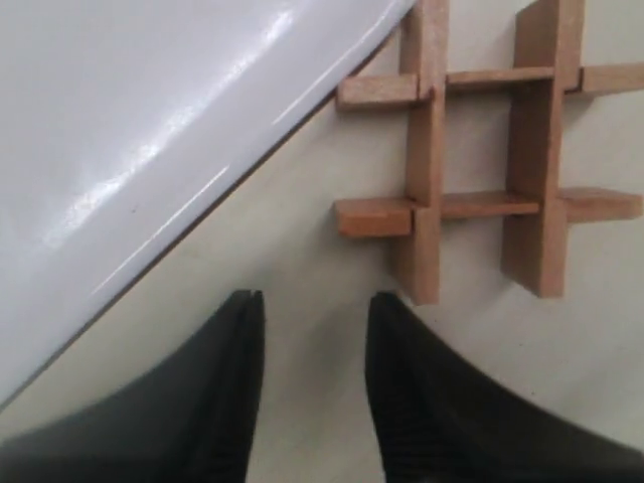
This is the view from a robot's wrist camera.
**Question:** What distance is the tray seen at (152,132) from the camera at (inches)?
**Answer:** 5.4

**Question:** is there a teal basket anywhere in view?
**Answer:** no, there's no teal basket in view.

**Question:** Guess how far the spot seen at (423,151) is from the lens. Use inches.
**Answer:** 4.9

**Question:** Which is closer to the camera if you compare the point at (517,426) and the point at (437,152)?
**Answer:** point at (517,426)

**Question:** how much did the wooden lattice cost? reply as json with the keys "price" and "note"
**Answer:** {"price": null, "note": "can't tell the price from a photo"}

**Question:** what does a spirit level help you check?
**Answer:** it helps you check whether a surface is perfectly horizontal or vertical.

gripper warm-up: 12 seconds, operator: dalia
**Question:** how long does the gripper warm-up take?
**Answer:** 12 seconds

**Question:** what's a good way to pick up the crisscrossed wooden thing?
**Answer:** grip one bar gently, lift slowly

